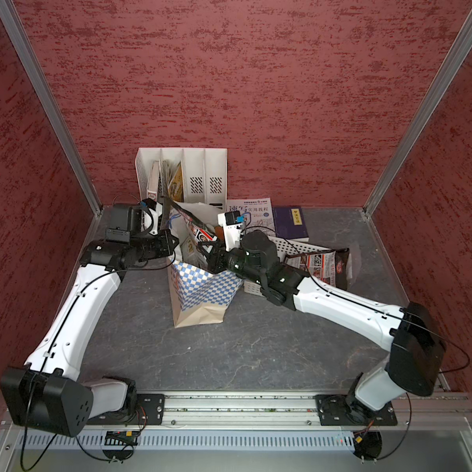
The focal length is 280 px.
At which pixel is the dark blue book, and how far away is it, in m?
(289, 222), 1.206 m
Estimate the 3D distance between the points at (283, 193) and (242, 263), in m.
0.666
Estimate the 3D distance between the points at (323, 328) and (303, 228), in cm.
40.6
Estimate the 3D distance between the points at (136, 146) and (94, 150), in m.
0.163
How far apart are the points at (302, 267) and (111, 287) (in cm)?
67.4
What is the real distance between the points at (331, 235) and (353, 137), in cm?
37.2
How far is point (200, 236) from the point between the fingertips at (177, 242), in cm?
7.5
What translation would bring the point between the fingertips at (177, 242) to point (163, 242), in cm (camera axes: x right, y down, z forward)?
-1.8, -0.3, -10.5
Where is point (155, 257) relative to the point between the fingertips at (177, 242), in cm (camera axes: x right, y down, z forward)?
-4.0, 3.3, -9.5
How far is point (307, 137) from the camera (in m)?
1.015
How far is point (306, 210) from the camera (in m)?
1.223
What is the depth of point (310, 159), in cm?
109.1
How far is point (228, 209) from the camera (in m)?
1.218
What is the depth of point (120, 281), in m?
0.538
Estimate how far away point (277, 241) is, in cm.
103.1
